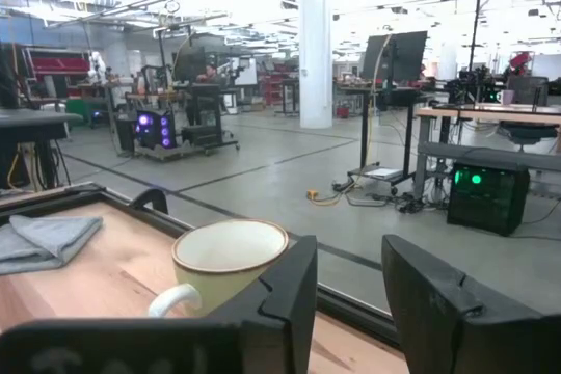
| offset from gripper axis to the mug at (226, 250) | Left: 4 in, down: 4 in. |
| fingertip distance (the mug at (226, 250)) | 8 in. |
